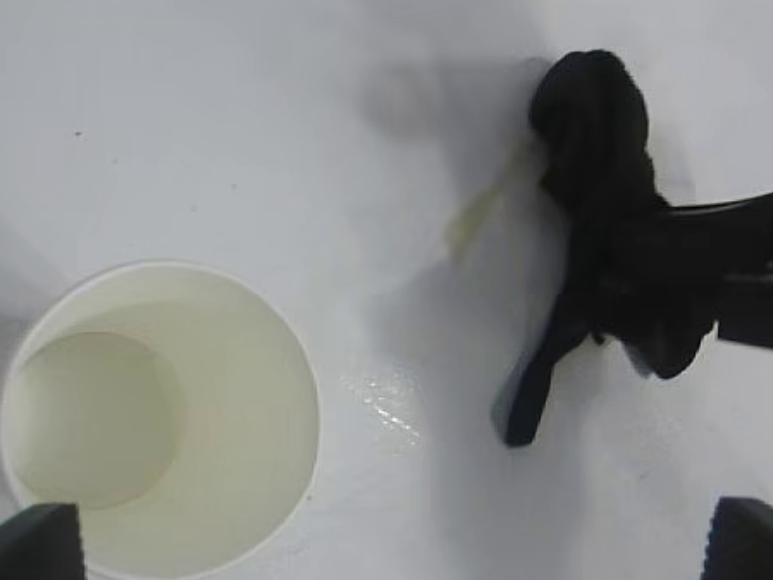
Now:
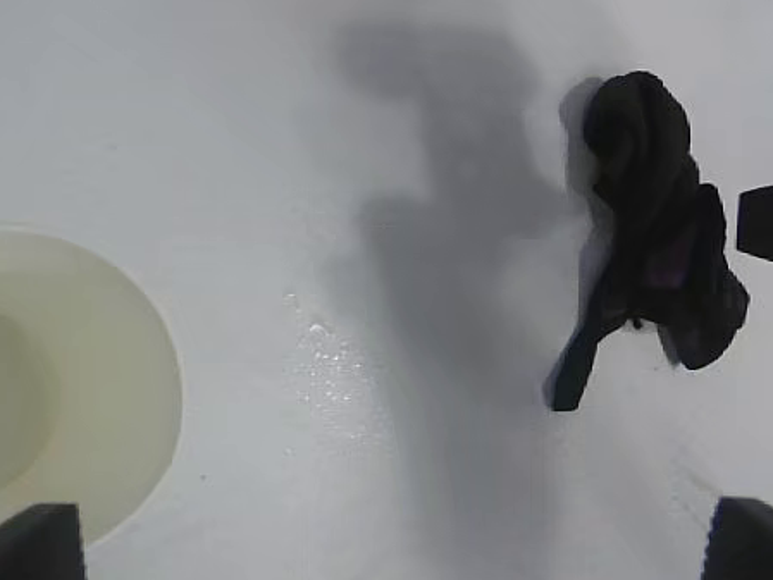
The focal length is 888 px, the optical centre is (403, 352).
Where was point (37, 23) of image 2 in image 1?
[174, 70]
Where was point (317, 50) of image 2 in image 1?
[423, 95]
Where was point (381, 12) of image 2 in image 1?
[482, 59]
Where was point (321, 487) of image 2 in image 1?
[417, 512]
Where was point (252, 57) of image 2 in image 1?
[364, 101]
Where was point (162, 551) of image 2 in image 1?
[271, 568]
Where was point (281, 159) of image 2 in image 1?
[388, 197]
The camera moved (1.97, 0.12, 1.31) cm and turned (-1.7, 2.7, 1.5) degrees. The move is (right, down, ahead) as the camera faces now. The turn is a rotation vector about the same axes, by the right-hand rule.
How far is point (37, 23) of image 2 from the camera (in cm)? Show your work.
In image 1: (174, 70)
Lens distortion: small
Without the rotation = (174, 70) rotated by (1.7, -2.7, -1.5) degrees = (118, 43)
Shift in x = 118 − 37 = 81 px
Pixels from centre = 118 − 403 = -285 px
Depth = (focal length × move right − pixels from centre × move ahead) / shift = (888 × 1.97 − (-285) × 1.31) / 81 = (1749.36 − (-373.35)) / 81 = 2122.71 / 81 = 26.2 cm
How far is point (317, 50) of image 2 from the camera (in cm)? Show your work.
In image 1: (423, 95)
Lens distortion: small
Without the rotation = (423, 95) rotated by (1.7, -2.7, -1.5) degrees = (374, 66)
Shift in x = 374 − 317 = 57 px
Pixels from centre = 374 − 403 = -29 px
Depth = (focal length × move right − pixels from centre × move ahead) / shift = (888 × 1.97 − (-29) × 1.31) / 57 = (1749.36 − (-37.99)) / 57 = 1787.35 / 57 = 31.4 cm
